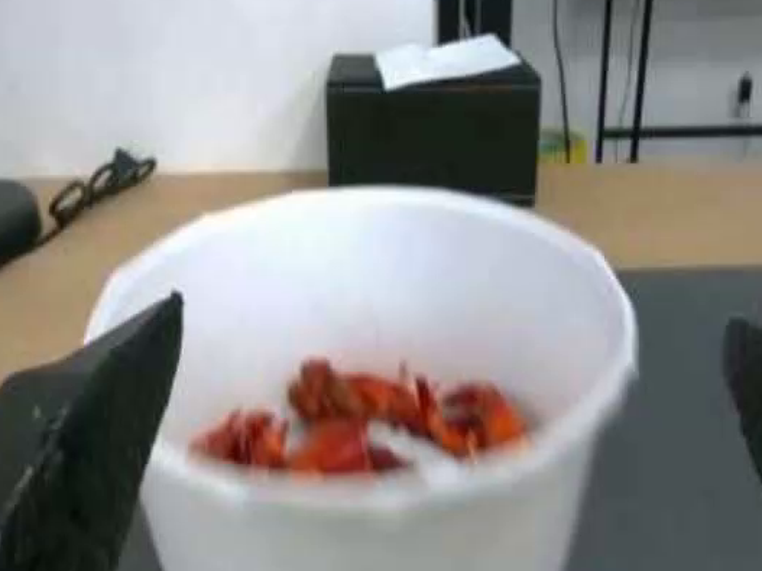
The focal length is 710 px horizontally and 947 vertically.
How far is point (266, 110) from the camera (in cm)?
77.9
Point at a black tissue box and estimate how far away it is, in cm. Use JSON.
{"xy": [466, 136], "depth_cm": 66.1}
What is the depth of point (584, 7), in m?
2.928
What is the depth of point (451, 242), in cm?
38.9
